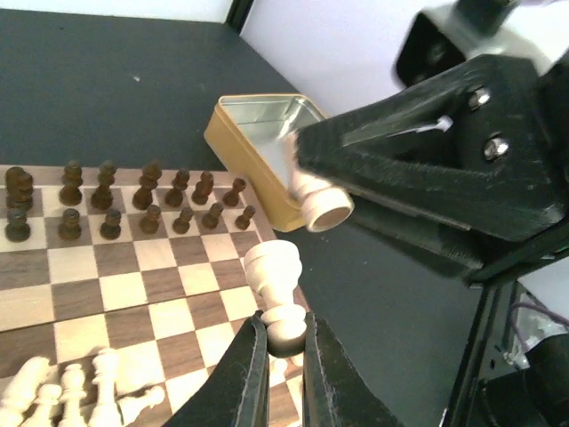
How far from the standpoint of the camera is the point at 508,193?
0.328ft

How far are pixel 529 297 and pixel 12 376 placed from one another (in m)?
0.725

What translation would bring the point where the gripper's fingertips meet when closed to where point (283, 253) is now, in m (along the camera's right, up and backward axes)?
(-0.002, 0.022, -0.007)

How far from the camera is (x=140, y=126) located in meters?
0.418

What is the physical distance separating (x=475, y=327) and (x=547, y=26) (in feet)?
1.417

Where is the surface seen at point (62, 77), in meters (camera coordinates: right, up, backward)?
(-0.264, 0.163, -0.408)

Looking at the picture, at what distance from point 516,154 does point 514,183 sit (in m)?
0.011

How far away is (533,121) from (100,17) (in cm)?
61.2

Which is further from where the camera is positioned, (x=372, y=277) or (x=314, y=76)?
(x=314, y=76)

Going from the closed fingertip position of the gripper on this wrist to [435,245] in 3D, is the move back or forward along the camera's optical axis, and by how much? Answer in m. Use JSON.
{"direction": "forward", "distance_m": 0.037}

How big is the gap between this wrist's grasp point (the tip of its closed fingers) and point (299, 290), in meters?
0.259

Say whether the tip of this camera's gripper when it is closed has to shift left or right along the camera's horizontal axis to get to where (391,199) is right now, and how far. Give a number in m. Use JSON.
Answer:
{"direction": "right", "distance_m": 0.034}

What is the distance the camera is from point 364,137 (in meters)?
0.125

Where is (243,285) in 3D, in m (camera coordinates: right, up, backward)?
(-0.039, -0.064, -0.321)

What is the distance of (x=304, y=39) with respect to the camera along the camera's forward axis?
2.287ft

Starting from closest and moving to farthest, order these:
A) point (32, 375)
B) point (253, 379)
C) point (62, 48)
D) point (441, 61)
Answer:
1. point (253, 379)
2. point (441, 61)
3. point (32, 375)
4. point (62, 48)

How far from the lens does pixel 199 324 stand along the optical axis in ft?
0.914

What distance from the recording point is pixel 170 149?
0.418 metres

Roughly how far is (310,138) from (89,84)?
41.2 cm

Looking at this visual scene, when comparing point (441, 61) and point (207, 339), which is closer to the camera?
point (441, 61)

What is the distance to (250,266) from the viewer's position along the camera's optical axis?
104mm

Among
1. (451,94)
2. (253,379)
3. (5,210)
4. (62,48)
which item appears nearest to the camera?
(253,379)

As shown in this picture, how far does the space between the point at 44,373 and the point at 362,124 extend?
0.228 meters

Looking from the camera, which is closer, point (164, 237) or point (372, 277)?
point (164, 237)

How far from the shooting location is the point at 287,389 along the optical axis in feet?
0.921

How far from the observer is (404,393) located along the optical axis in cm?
36.3

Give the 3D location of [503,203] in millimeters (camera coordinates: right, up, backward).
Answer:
(62, 4, -99)
